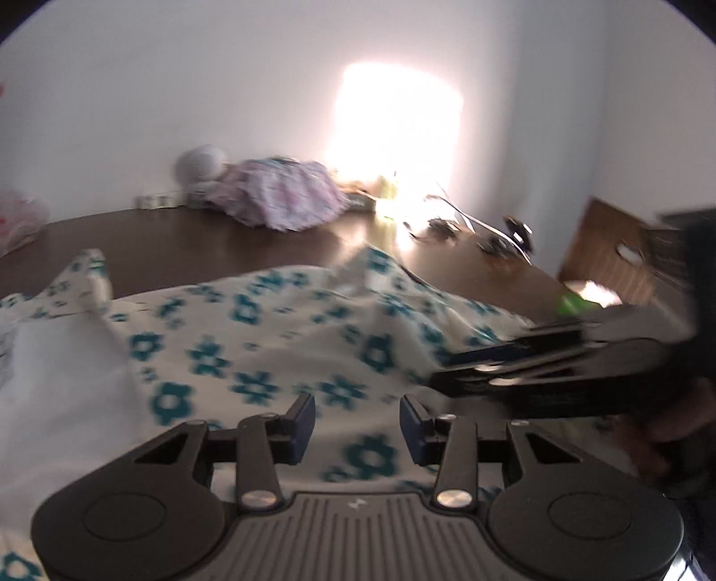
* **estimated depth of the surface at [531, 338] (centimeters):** 20.7
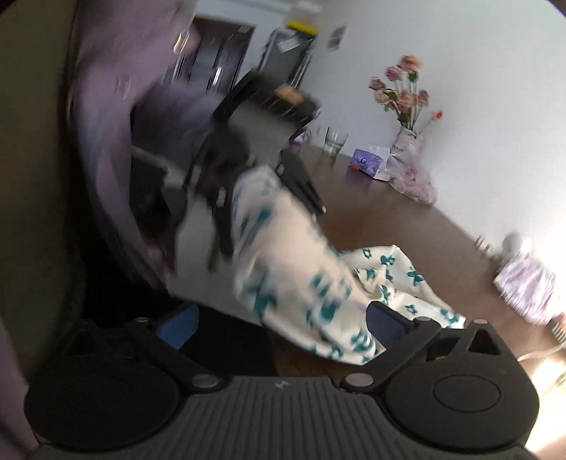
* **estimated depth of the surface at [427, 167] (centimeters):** 101.0
